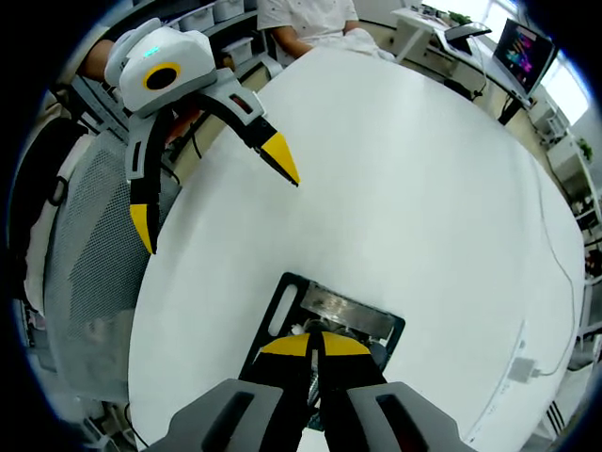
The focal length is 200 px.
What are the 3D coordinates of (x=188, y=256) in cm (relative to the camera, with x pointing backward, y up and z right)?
(-20.6, -2.1, -14.8)

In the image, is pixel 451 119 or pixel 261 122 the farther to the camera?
pixel 451 119

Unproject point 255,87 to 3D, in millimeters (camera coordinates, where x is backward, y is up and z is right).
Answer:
(-1253, 1266, -468)

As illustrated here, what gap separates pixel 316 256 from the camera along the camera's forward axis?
0.203m

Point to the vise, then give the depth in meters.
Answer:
[282, 315], 0.188 meters

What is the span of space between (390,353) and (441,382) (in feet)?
0.333

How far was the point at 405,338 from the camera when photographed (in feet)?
0.588

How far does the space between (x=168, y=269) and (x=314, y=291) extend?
18.9cm

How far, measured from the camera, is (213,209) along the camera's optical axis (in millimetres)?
219

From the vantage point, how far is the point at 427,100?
0.266 m

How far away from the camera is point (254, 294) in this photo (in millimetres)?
195

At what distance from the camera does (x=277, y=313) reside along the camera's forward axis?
0.620ft

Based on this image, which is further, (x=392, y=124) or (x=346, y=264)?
(x=392, y=124)

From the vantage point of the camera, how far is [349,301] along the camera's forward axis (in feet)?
0.498

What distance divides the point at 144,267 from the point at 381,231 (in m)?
0.338

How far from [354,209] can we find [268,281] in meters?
0.119

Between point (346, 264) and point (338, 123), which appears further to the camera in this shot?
point (338, 123)

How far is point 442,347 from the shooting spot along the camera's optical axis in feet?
0.568
